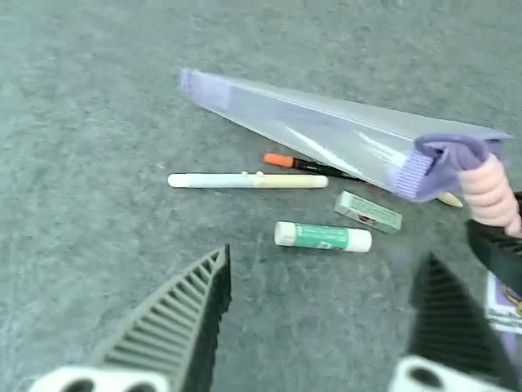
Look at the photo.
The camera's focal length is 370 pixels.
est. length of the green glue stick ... 8.5 centimetres
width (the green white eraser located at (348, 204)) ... 2.1 centimetres
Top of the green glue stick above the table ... 1.8 centimetres
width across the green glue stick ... 1.8 centimetres
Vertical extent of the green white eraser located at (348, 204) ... 1.6 centimetres
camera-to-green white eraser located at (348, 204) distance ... 32.7 centimetres
